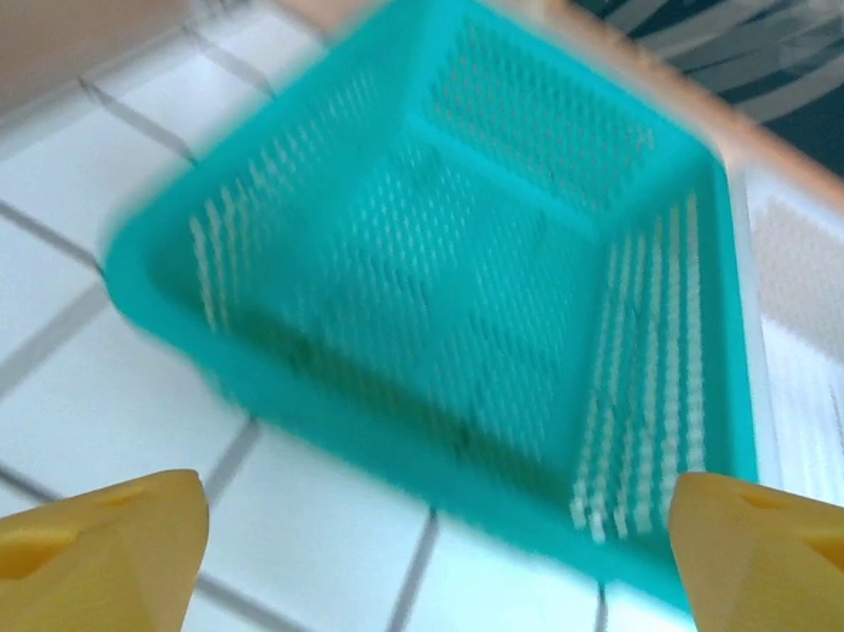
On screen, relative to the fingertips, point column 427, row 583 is lower.
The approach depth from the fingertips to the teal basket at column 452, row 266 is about 28.0 centimetres.
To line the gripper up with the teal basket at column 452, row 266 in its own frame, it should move 1.3 centimetres right and 8.0 centimetres down.
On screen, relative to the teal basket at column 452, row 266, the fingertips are lower.
